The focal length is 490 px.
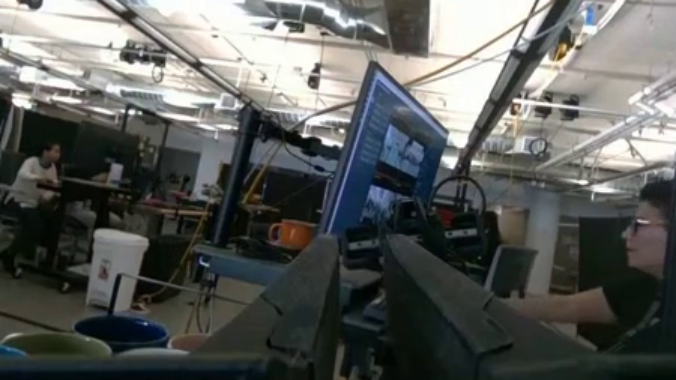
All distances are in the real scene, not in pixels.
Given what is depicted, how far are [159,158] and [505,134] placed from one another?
3747 mm

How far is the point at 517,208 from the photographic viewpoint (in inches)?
208.52

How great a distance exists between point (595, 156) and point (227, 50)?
13.515 feet

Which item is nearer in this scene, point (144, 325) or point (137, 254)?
point (144, 325)

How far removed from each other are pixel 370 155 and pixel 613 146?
497.5 cm

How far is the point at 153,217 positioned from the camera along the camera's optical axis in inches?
194.25

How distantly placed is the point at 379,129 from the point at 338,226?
10.68 inches

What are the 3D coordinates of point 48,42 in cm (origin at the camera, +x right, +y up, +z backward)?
(-329.2, 167.2, -530.1)

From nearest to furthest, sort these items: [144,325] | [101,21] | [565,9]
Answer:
[144,325]
[565,9]
[101,21]

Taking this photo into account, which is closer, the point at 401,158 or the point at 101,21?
the point at 401,158

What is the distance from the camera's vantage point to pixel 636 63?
403.2 cm

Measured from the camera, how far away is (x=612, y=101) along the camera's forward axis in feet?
15.28

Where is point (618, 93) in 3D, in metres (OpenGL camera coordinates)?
(2.579, 0.889, -4.531)

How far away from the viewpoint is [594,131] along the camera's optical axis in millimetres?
5113

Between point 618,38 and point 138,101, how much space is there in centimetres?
471.1

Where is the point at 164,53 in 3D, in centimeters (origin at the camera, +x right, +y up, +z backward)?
(-194.4, 152.8, -529.8)

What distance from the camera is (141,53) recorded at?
525.9cm

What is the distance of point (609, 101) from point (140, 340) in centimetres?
507.9

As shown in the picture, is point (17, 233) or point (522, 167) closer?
point (17, 233)

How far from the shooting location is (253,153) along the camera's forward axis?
1.41 metres

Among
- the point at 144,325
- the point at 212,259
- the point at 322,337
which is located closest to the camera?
the point at 322,337

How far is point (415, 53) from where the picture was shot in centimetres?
385.4

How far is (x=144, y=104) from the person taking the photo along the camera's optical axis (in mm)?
5389
